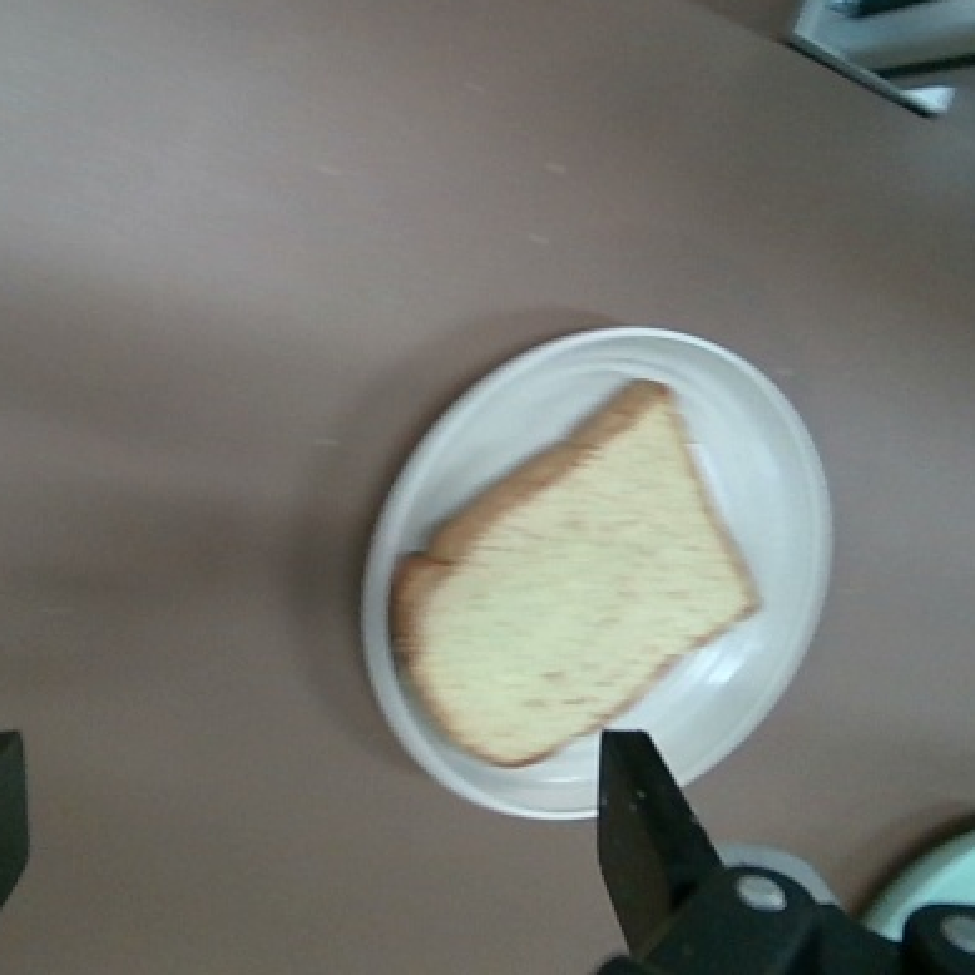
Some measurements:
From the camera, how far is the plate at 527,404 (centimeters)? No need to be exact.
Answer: Approximately 37 centimeters.
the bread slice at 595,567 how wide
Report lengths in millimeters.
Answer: Maybe 137 millimeters.
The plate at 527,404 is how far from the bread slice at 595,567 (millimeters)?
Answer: roughly 68 millimeters
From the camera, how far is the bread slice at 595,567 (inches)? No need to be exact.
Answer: It's 15 inches away.
